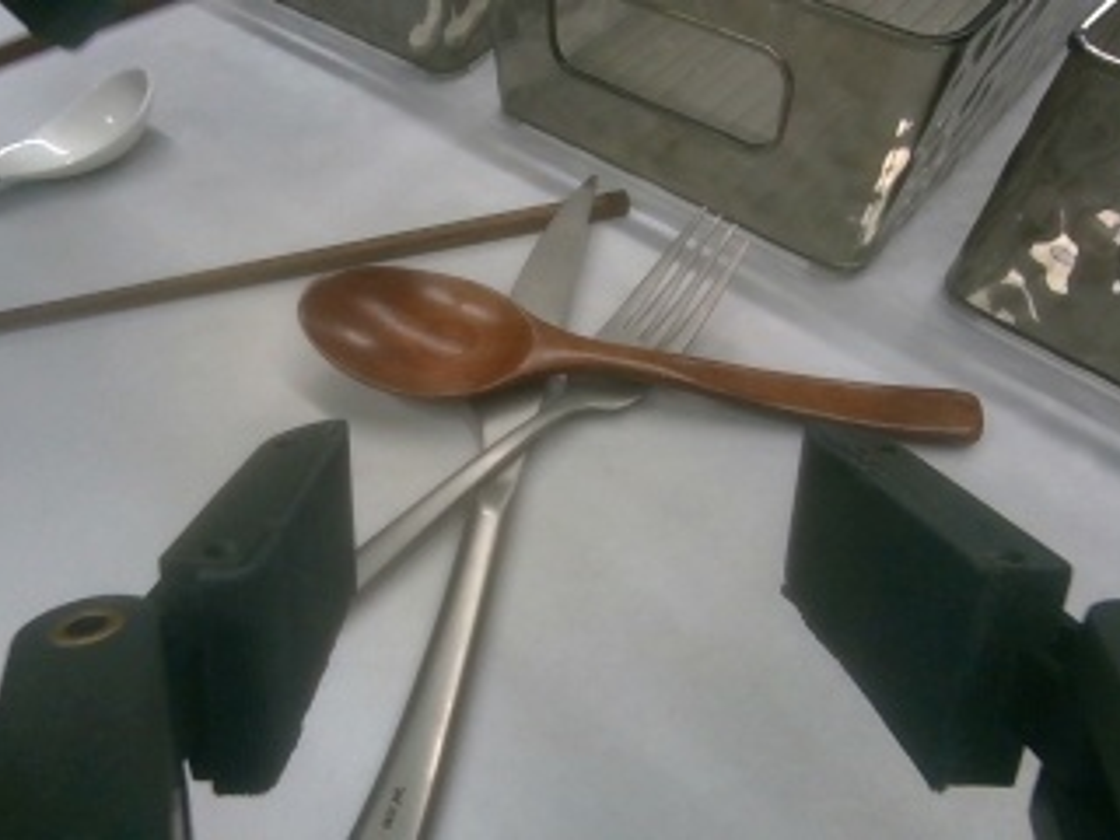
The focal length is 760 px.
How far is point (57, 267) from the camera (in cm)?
26.5
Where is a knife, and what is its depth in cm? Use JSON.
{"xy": [397, 806], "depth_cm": 15.9}
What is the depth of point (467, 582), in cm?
18.4
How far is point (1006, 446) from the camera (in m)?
0.197
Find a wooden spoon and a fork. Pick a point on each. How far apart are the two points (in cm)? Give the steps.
Wooden spoon: pixel (425, 334), depth: about 21.0 cm
Fork: pixel (659, 316), depth: about 23.0 cm
Gap across the image: about 6.9 cm
Depth gap = 23.0 - 21.0 = 2.0 cm
Total distance = sqrt(gap across the image^2 + depth gap^2) = sqrt(6.9^2 + 2.0^2) = 7.2 cm
